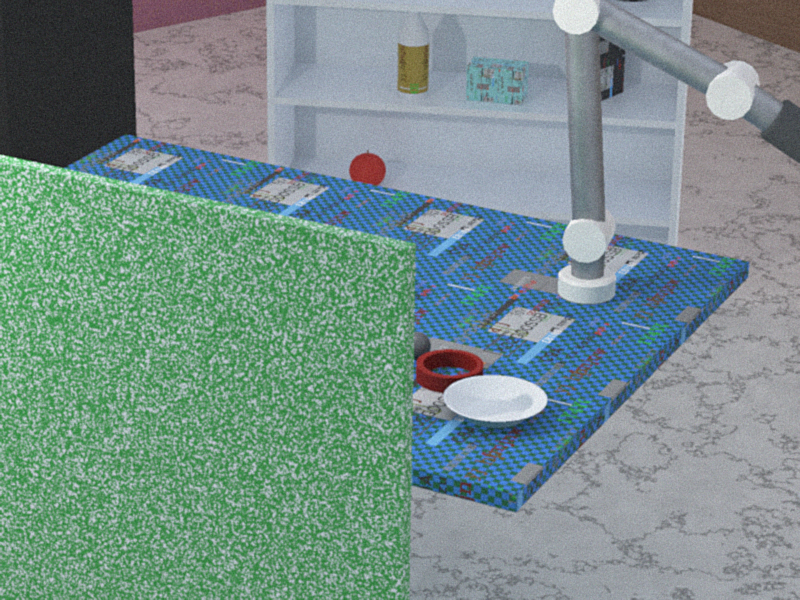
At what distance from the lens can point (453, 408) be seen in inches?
132.80

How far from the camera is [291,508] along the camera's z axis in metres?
2.932

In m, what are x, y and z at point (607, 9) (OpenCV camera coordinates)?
(0.298, -0.417, 3.571)

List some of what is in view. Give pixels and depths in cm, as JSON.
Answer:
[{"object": "plate", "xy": [495, 400], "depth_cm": 343.3}]

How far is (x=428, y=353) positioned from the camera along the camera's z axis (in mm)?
3522

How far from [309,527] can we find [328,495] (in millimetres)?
56

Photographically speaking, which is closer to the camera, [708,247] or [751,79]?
[751,79]

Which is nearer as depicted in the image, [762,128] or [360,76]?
[762,128]

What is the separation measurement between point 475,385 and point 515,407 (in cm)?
6.9

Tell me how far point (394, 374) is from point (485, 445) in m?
0.551

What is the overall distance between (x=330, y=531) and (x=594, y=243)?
93.8 cm

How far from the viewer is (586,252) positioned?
3.711 metres

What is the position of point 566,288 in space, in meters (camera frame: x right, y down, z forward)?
(0.251, -0.017, 3.743)

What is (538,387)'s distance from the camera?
11.242ft

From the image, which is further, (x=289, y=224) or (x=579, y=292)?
(x=579, y=292)

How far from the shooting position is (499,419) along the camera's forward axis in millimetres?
3380

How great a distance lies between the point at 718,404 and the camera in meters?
4.932

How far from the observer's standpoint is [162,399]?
9.723 ft
